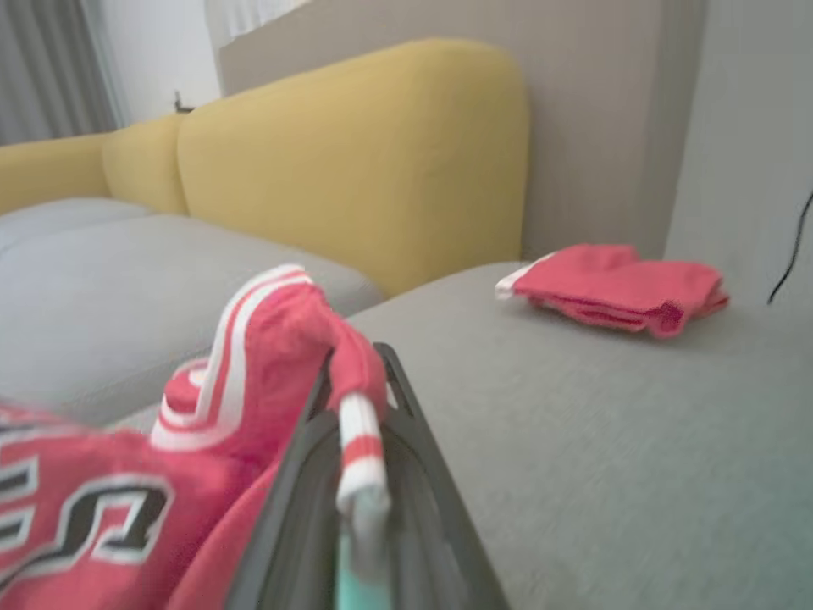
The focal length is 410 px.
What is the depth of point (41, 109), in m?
2.634
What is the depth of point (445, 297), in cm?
46.4
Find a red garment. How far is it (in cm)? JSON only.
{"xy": [616, 291], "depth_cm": 33.5}
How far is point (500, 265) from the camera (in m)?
0.596
